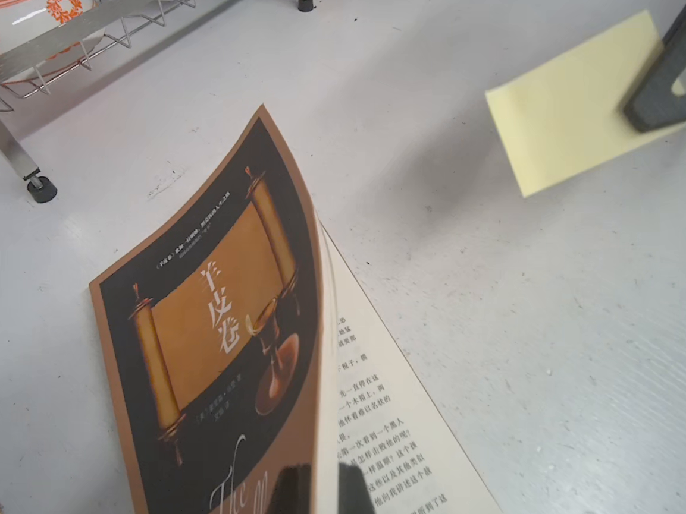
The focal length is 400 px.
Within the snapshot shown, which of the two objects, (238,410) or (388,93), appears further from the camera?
(388,93)

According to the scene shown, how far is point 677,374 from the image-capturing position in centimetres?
24.9

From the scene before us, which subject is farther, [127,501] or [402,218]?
[402,218]

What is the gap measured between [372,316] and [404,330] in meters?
0.02

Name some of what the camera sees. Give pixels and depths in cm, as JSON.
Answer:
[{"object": "lifted cover", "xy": [214, 341], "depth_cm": 19.4}]

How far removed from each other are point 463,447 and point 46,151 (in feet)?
1.12

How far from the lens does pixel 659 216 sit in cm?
30.3

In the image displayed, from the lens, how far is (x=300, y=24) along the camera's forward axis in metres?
0.39

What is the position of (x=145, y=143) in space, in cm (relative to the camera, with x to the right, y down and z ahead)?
(-15.8, -8.5, 29.4)

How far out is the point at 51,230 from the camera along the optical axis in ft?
0.81

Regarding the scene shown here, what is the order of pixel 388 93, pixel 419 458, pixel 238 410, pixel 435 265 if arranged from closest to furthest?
1. pixel 238 410
2. pixel 419 458
3. pixel 435 265
4. pixel 388 93

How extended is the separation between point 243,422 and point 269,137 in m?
0.12

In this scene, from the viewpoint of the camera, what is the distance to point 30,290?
0.23 m

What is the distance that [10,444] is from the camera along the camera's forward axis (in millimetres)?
186

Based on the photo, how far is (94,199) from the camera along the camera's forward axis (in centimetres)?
26.3

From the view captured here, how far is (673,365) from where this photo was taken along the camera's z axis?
0.25 m

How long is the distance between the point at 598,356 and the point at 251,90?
0.978 ft

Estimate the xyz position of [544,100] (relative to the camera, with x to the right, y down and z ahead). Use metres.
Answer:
(0.090, -0.068, 0.200)
